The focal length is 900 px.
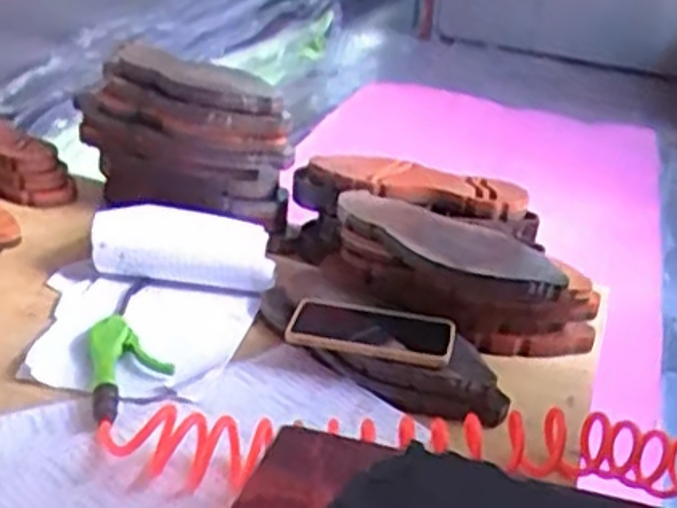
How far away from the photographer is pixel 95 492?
72.4 cm

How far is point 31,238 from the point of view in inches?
44.30

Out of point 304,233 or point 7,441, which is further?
point 304,233

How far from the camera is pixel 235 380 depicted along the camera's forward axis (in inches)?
34.83

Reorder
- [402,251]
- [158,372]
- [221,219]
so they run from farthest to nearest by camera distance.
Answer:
[221,219] > [402,251] > [158,372]

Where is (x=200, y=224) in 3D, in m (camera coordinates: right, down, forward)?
(-0.165, -0.035, 1.079)

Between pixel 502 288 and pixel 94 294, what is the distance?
0.456m

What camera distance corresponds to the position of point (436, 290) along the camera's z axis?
988 mm

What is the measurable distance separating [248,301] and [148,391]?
0.628 feet

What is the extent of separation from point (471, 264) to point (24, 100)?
1.666 metres

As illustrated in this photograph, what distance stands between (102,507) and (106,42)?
1998 mm

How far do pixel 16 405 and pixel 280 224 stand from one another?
1.443 ft

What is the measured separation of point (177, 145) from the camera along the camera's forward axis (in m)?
1.097

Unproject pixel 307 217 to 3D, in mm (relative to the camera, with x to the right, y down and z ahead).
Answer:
(-39, -46, 1151)

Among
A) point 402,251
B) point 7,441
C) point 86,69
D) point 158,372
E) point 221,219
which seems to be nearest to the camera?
point 7,441

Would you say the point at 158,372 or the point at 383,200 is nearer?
the point at 158,372

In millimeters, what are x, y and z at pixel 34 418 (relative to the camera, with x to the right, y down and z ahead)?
(-270, 147, 810)

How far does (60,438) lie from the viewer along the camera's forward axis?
0.787 meters

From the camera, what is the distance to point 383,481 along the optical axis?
0.537 metres

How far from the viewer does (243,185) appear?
3.702 feet

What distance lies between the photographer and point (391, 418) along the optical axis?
846 mm

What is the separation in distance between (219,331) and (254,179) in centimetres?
23.3

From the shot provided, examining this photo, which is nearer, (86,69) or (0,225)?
(0,225)
